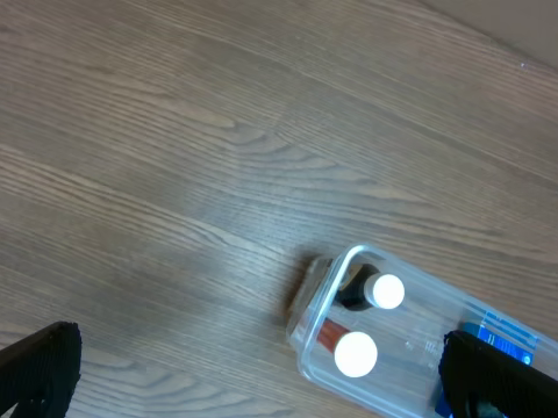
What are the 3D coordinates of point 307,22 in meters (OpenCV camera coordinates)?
(0.035, -0.231, 0.469)

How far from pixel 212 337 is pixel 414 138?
0.34 meters

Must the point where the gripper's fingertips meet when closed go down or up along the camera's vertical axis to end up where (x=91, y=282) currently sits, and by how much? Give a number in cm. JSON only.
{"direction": "down", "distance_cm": 4.3}

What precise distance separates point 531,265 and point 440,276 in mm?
139

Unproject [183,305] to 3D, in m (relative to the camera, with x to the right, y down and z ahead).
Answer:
(-0.103, 0.104, 0.400)

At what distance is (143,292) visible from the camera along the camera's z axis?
0.39 m

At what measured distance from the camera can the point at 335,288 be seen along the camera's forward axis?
345 millimetres

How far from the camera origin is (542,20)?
0.48 meters

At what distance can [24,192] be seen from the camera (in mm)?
373

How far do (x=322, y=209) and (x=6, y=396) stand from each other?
0.40m

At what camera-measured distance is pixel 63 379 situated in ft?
0.28

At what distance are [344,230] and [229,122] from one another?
0.606 ft

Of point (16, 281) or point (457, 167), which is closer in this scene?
point (16, 281)

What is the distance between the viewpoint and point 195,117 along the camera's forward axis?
1.389 feet

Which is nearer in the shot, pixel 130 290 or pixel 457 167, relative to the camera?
pixel 130 290

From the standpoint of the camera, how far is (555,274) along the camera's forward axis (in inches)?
20.51

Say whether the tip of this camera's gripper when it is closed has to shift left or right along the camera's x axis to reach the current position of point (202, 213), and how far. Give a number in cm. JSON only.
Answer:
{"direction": "left", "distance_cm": 7.9}

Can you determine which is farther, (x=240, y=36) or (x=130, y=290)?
(x=240, y=36)

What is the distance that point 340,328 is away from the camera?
35.3 cm

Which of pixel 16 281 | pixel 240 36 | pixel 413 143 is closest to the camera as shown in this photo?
pixel 16 281

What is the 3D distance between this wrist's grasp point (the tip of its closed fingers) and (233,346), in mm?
338

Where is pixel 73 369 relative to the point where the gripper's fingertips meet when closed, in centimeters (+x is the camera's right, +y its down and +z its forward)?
(-4.5, 0.6, -0.5)

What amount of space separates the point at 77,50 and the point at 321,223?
333mm

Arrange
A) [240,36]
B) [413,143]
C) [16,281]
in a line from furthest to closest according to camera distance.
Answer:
[413,143] > [240,36] > [16,281]

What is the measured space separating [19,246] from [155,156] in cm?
16.5

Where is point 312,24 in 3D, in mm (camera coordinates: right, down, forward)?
(41, -228, 470)

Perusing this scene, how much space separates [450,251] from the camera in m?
0.49
